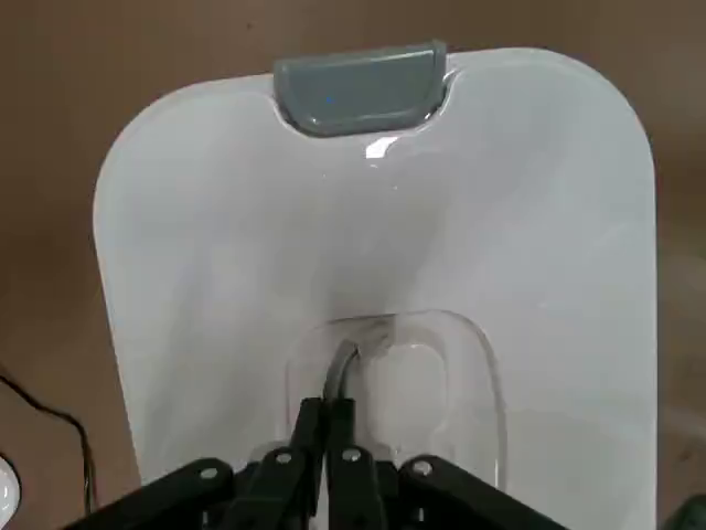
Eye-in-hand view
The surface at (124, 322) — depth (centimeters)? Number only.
16.7
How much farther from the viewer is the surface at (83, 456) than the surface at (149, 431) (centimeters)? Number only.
29.4
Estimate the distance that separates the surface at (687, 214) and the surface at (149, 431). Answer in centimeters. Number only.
59.3
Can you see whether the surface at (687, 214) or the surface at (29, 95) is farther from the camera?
surface at (687, 214)
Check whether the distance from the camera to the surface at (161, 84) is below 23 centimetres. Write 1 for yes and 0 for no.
0
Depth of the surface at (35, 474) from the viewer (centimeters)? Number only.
46.5
